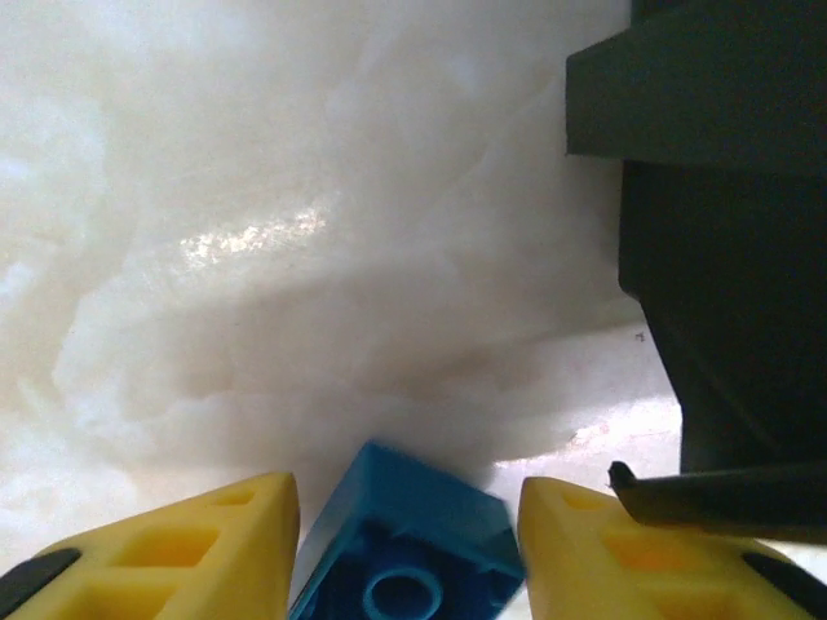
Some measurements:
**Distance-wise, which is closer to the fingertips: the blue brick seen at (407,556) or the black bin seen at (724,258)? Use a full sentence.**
Between the blue brick seen at (407,556) and the black bin seen at (724,258), the closer to the fingers is the blue brick.

